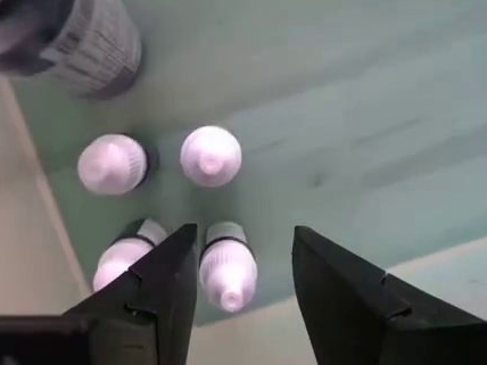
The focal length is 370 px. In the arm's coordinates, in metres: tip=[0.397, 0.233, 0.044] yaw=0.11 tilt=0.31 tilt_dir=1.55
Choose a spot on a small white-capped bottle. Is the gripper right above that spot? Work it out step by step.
Small white-capped bottle: at (211, 156)
Spot straight below the gripper: (250, 243)
Gap right in the picture ≈ -0.012 m
Gap up in the picture ≈ 0.026 m
Picture right, in the arm's axes = (cos(yaw), sin(yaw)) = (cos(0.11), sin(0.11)) = (0.994, 0.110)
Picture up, in the arm's axes = (-sin(yaw), cos(yaw)) = (-0.110, 0.994)
Move = gap right × picture right + gap up × picture up = -0.012 × (0.994, 0.110) + 0.026 × (-0.110, 0.994) = (-0.015, 0.025) m
Goal = tip + move = (0.397, 0.233) + (-0.015, 0.025) = (0.382, 0.258) m
Length of the move = √((-0.015)² + 0.025²) = 0.029 m
Lined up (within 0.02 m)? 0.029 ≥ 0.02, so no
